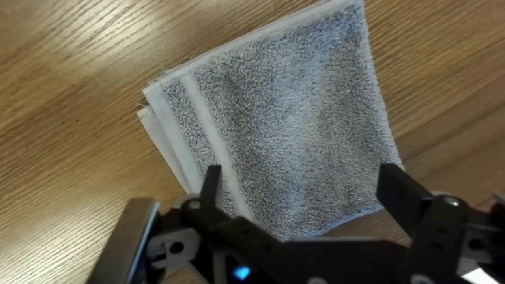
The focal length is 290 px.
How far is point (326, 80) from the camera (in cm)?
21.8
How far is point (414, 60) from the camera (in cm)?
22.3
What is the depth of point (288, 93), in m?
0.219
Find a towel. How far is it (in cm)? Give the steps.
Location: (269, 109)
Opposite edges: (247, 34), (330, 228)
Size in the image = sqrt((330 - 247)**2 + (228 - 34)**2) = 211 px
Real size ~ 17.3 cm
Distance from the camera = focal length * real size / size in the image = 290 * 17.3 / 211 = 23.8 cm
